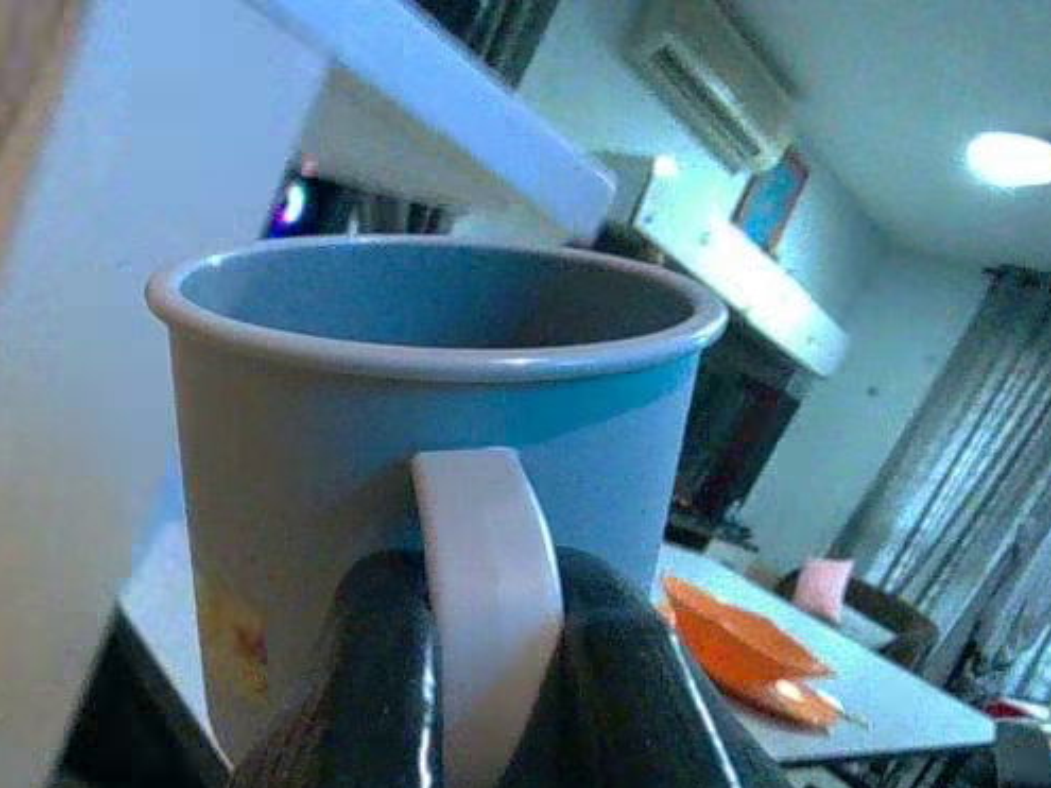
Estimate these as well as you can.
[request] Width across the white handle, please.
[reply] roughly 0.4 inches
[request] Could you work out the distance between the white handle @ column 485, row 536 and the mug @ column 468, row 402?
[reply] roughly 0.8 inches
